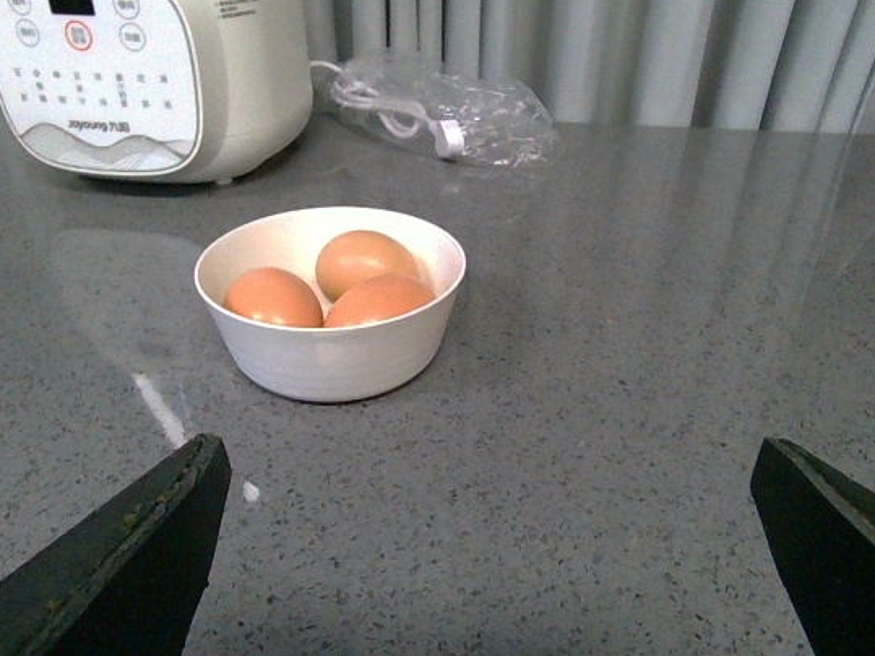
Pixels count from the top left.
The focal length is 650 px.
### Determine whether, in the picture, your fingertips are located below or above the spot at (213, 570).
Above

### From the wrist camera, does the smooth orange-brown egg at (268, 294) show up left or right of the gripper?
Left

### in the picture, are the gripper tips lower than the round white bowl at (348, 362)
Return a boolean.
True

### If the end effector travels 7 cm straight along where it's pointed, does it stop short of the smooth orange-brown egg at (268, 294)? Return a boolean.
True

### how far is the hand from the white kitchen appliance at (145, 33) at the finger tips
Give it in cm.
40.5 cm

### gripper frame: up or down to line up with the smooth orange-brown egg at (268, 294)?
Down

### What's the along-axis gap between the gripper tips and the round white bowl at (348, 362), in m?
0.132 m

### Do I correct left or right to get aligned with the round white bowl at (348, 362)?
Left

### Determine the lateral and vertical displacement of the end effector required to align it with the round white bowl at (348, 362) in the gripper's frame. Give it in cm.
Left by 3.9 cm, down by 7.5 cm

